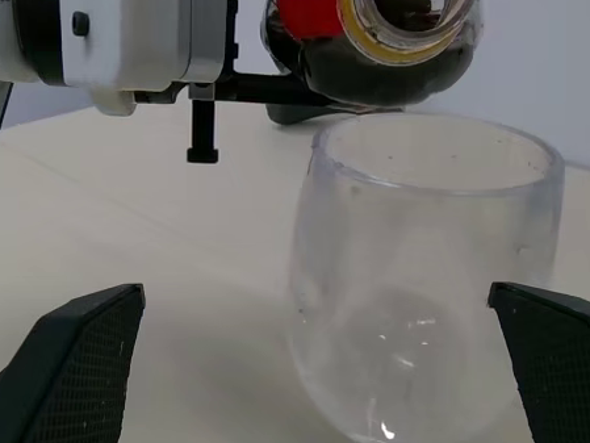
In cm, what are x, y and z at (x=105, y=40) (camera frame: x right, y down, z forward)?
(-4.3, -4.1, 11.6)

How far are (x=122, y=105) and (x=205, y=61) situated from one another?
0.167 ft

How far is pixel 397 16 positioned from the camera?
0.123m

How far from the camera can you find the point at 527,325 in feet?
0.306

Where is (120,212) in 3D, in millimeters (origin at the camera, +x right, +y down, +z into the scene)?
(-164, -8, 477)

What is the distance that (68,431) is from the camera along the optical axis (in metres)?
0.064

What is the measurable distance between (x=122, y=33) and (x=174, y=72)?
0.014 meters

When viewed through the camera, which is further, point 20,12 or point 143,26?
point 20,12

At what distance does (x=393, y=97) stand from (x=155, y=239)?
331mm

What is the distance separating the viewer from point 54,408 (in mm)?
61

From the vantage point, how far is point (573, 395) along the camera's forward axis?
0.078m

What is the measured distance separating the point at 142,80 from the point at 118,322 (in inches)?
2.37

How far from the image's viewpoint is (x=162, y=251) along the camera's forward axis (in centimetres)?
42.3

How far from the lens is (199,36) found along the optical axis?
12.1 centimetres

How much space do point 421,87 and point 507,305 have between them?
0.065 m

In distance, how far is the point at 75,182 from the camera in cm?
53.0

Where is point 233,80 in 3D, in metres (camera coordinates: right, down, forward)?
(-0.021, -0.048, 0.179)

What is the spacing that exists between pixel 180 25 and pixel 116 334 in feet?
0.234

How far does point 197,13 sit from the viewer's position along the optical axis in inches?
4.68
